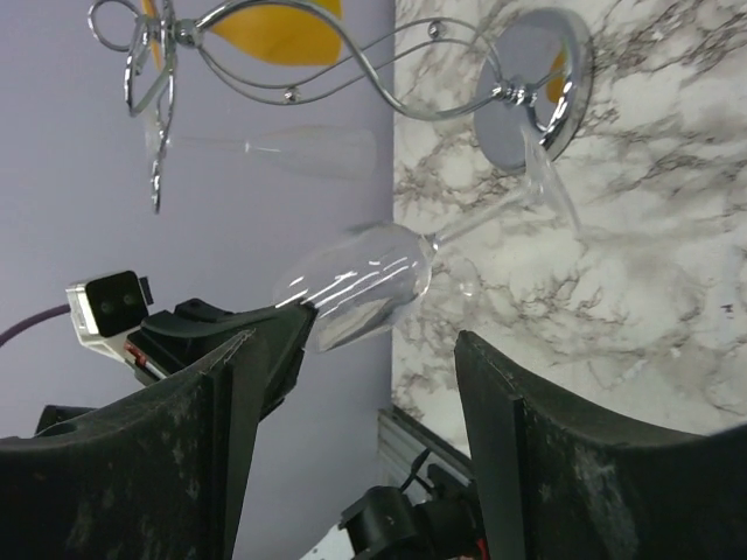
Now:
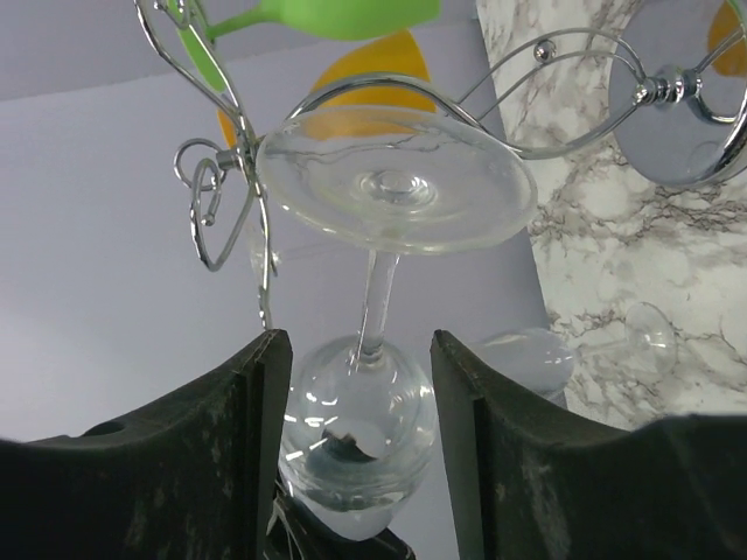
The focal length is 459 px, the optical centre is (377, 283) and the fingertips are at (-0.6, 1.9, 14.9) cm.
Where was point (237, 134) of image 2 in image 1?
[164, 7]
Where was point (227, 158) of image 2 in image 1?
[150, 26]
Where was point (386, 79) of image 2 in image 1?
[304, 5]
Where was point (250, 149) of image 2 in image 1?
[172, 26]
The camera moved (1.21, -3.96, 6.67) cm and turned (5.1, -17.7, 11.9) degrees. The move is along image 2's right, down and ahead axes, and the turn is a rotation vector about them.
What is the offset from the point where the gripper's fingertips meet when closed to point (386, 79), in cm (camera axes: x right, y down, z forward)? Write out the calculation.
Match in image 1: (304, 5)
Lens distortion: small, but the parallax is too slight for a reliable depth
Estimated depth ~ 28.0 cm
Right of the camera = (x - centre x) * depth / focal length = (386 - 377) * 28.0 / 459 = 0.5 cm
Down from the camera = (y - centre y) * depth / focal length = (79 - 283) * 28.0 / 459 = -12.4 cm
Offset = (right, down, depth) - fingertips = (0.5, -12.4, 28.0) - (-0.6, 1.9, 14.9) = (1.1, -14.3, 13.1) cm
Is that point where the fingertips would close? no
